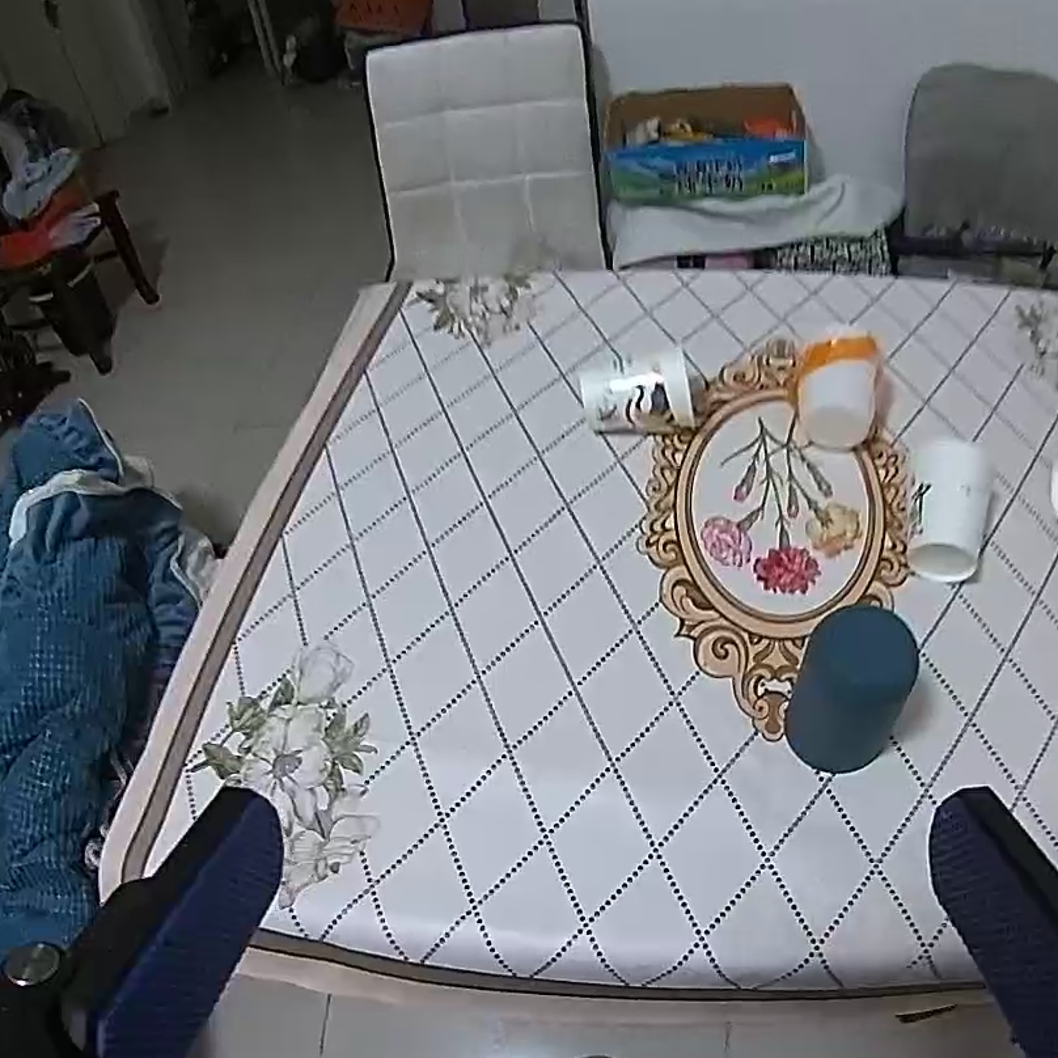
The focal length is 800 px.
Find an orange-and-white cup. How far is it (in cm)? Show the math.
Position in the image: (839, 368)
Edges: (793, 381), (879, 393)
Size in pixels = √((879 − 793)² + (393 − 381)²) = 87 px
Actual size ≈ 7.4 cm
Distance = focal length × actual size ÷ size in pixels = 800 × 7.4 ÷ 87 = 68.0 cm
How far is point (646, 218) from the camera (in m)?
1.357
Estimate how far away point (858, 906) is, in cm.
43.8
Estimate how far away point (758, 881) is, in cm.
45.4
